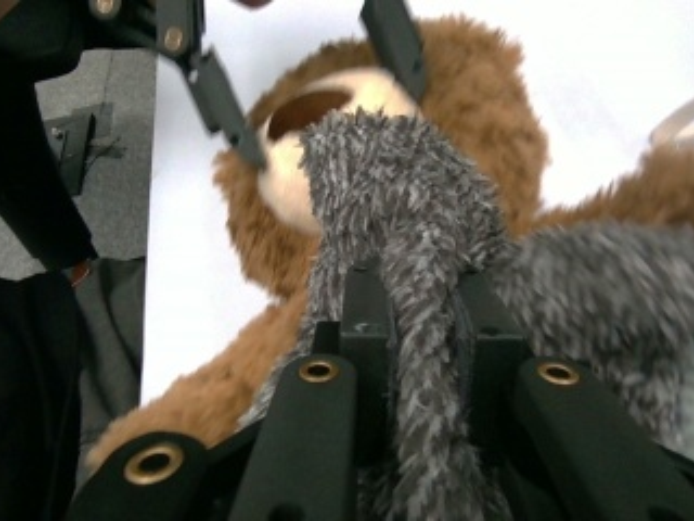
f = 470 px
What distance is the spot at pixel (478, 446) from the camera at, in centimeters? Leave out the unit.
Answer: 7.6
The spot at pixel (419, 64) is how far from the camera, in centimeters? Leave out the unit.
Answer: 15.8
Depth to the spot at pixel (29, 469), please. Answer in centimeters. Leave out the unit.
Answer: 27.5
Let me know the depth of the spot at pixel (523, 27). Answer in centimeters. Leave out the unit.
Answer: 34.2
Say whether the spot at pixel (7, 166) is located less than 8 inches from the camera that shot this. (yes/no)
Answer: No.
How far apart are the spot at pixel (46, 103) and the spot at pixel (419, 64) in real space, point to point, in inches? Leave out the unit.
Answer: 64.1
